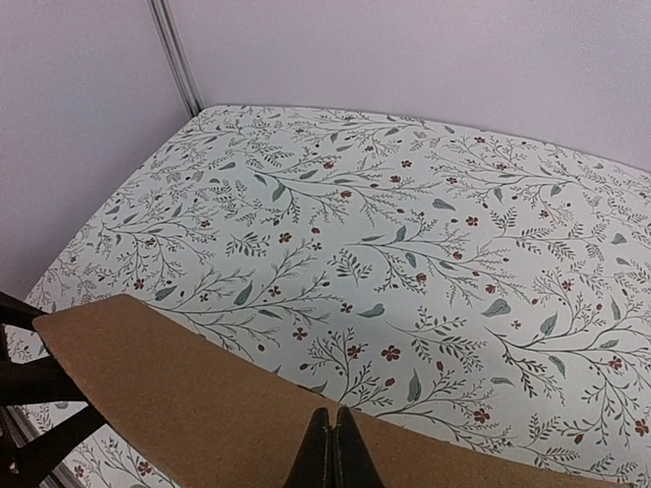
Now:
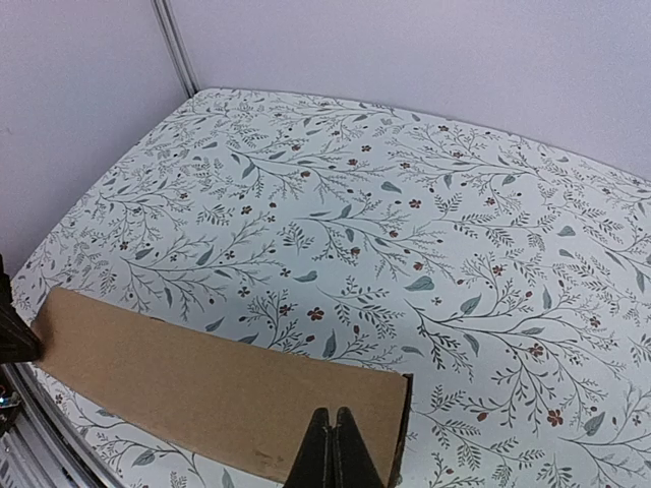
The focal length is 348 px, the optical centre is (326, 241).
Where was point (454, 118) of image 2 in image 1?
[487, 129]
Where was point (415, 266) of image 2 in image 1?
[487, 289]
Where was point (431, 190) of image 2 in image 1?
[485, 206]
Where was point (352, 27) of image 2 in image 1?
[380, 35]
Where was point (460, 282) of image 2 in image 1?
[534, 301]
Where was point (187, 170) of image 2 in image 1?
[205, 194]
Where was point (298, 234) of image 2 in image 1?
[352, 262]
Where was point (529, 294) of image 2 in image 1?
[599, 306]
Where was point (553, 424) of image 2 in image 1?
[641, 434]
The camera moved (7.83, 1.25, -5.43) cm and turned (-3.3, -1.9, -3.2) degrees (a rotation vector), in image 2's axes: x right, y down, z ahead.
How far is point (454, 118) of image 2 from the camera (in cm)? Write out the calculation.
In image 1: (487, 129)
Lens distortion: too large to triangulate
Depth ≈ 57.2 cm
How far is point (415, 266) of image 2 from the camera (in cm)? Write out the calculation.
In image 1: (487, 289)
Lens distortion: too large to triangulate
Depth ≈ 39.4 cm
